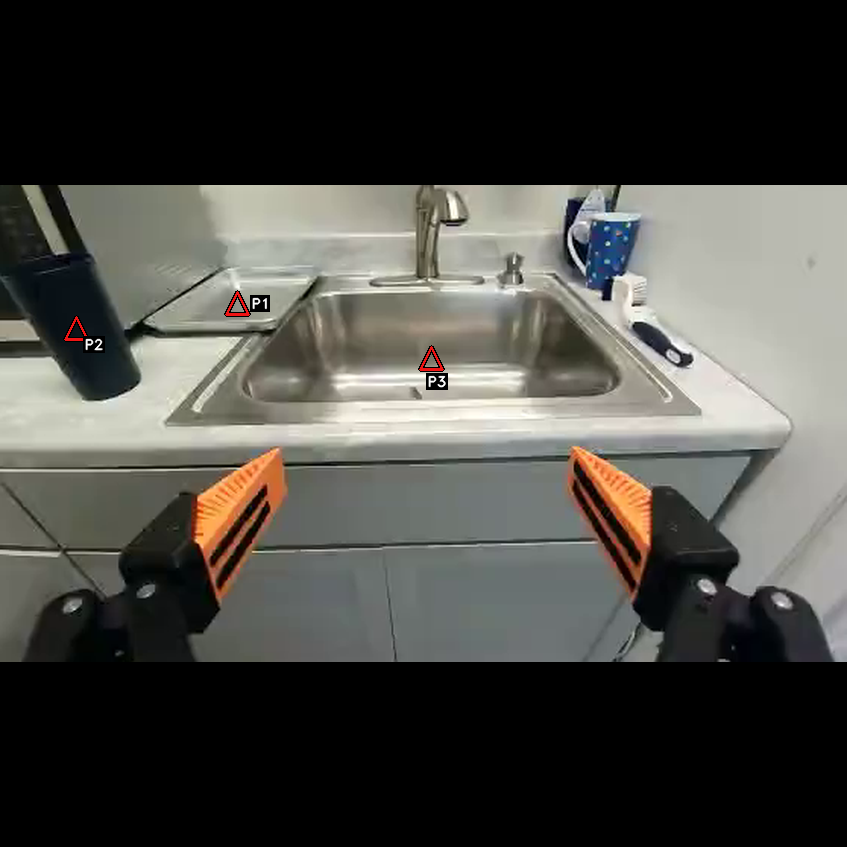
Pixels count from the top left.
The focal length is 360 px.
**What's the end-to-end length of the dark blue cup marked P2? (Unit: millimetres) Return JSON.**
{"result_mm": 187}

